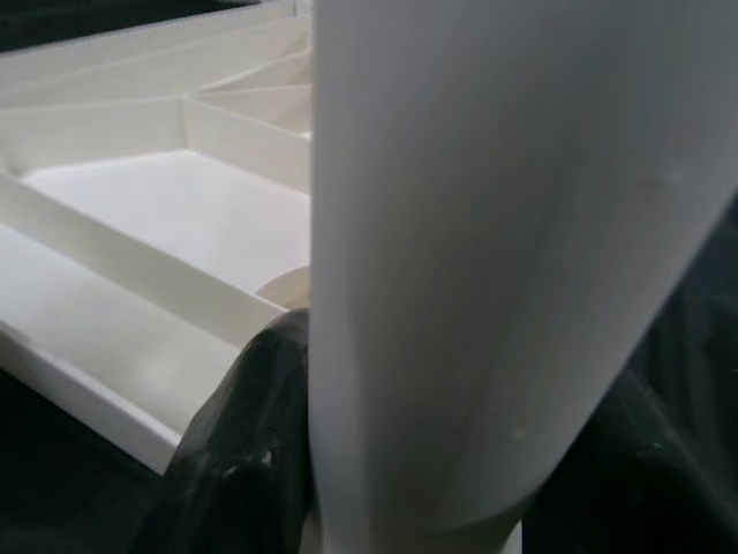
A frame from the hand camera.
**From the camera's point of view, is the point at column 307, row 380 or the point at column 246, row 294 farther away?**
the point at column 246, row 294

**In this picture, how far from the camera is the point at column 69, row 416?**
6.0 inches

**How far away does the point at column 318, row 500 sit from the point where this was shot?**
2.6 inches

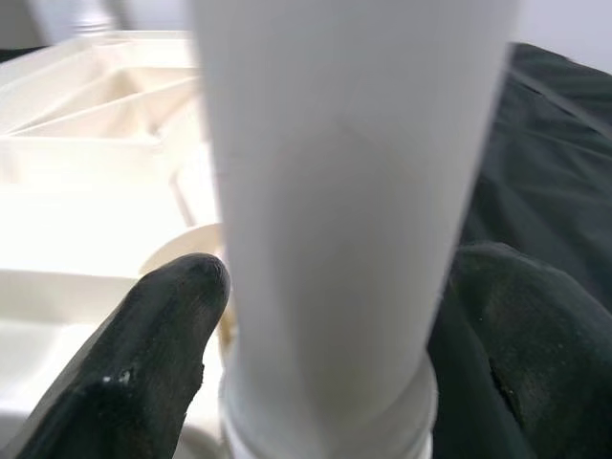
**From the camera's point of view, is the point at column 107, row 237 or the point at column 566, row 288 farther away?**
the point at column 107, row 237

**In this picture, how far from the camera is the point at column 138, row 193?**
10.3 inches

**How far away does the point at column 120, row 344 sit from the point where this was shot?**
2.4 inches

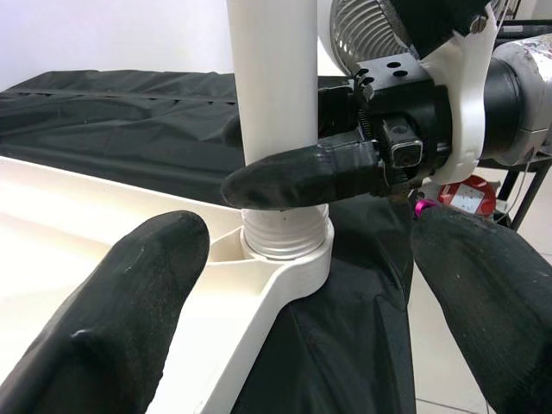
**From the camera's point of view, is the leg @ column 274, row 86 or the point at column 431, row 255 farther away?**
the leg @ column 274, row 86

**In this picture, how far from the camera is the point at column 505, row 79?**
6.2 inches

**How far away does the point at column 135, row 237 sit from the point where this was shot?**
2.9 inches

